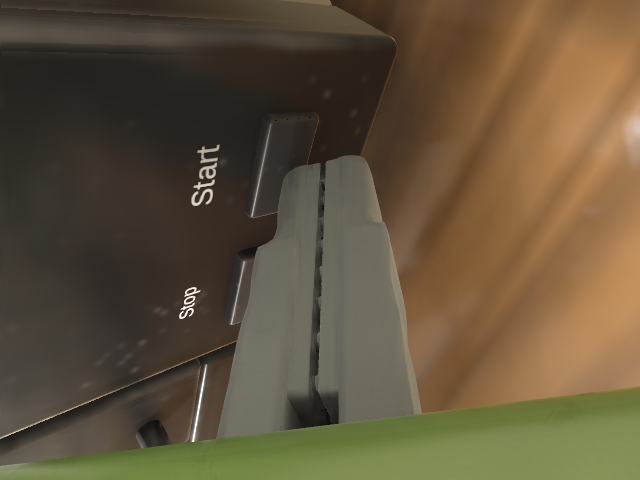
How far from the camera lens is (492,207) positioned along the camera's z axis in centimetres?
13.5

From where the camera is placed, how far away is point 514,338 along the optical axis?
140mm

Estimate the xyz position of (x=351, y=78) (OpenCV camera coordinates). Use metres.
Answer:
(0.008, -0.042, 0.124)

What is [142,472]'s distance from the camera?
0.050 meters

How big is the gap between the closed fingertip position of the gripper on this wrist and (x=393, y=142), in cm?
2.6

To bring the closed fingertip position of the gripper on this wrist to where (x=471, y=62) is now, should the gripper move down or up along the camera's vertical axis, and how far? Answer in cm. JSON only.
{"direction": "up", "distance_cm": 2.5}

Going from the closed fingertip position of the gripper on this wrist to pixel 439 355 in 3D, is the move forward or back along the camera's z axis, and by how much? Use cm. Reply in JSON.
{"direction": "forward", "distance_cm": 2.0}

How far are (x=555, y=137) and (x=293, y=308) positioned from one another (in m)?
0.082

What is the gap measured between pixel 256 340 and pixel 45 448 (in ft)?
0.347

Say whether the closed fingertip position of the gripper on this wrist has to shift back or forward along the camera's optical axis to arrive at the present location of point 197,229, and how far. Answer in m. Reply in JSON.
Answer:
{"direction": "back", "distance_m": 0.021}

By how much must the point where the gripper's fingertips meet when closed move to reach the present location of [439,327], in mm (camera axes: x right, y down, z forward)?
(37, 54, 17)

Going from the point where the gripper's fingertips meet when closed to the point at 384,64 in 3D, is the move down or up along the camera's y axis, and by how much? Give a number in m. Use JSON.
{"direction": "up", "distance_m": 0.024}

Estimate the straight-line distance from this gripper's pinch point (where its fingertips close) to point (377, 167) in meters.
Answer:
0.027

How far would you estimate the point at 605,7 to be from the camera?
0.340ft

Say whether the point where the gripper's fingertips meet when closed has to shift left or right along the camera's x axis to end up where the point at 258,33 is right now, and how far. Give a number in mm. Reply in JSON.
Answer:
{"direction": "left", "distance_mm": 17}

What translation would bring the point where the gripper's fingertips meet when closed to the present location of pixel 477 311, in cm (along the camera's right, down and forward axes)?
(4.5, 4.6, 0.3)

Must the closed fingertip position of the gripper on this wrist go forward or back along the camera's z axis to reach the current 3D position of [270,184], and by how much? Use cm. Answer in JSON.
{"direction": "back", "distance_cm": 2.0}

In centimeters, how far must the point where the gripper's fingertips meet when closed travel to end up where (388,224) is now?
3.6

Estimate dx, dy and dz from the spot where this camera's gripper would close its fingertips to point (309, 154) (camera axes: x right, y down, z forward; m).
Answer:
(-0.007, 0.001, -0.017)

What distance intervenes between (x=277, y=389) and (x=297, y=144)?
70 mm
